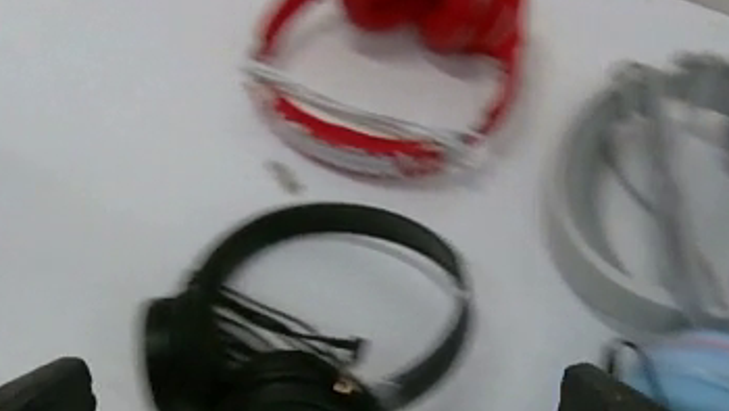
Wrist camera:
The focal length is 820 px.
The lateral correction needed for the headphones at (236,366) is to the left.
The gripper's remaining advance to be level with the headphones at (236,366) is 0.146 meters.
